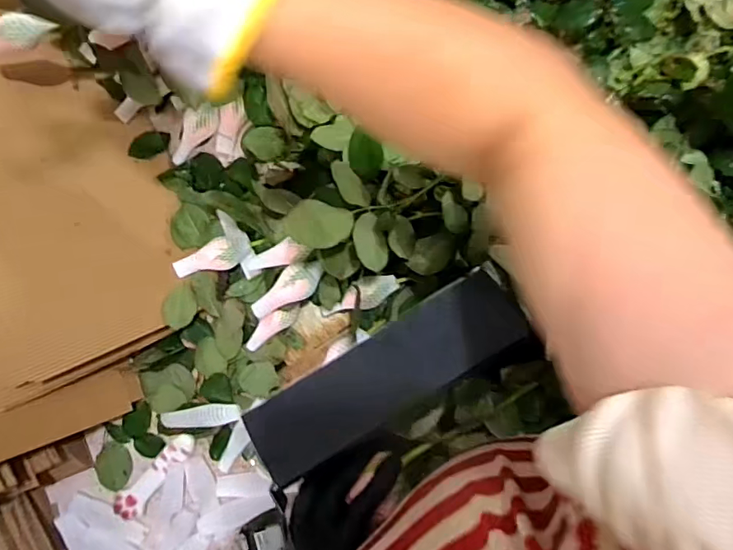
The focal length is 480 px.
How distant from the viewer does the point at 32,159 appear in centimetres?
49.6

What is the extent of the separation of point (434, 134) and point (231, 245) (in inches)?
12.40

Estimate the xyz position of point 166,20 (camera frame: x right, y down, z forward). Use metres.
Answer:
(-0.101, -0.129, 0.244)

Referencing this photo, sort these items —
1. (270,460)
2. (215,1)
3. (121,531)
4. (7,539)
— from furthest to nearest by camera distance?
(121,531)
(7,539)
(270,460)
(215,1)

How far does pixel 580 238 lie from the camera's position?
20.5 cm

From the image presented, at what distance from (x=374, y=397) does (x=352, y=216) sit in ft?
0.53

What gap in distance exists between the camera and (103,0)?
9.78 inches

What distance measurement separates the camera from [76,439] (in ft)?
1.77

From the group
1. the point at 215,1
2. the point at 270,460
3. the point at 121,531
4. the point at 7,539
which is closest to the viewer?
the point at 215,1

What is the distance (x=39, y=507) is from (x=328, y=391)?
15.25 inches

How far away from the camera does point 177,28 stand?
246 mm

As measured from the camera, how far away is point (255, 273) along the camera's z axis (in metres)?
0.55

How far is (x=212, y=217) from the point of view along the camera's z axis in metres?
0.56

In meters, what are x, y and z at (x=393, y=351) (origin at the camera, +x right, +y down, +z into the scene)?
(0.020, 0.056, 0.357)

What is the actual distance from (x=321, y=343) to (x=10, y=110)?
0.41 m

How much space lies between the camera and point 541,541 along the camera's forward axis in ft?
0.73

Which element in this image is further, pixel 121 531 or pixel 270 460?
pixel 121 531

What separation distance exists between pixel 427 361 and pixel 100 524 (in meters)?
0.43

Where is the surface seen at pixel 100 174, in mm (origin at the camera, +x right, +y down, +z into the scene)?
(-286, -108, 520)

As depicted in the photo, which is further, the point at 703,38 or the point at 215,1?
the point at 703,38

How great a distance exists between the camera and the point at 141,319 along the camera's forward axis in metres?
0.55
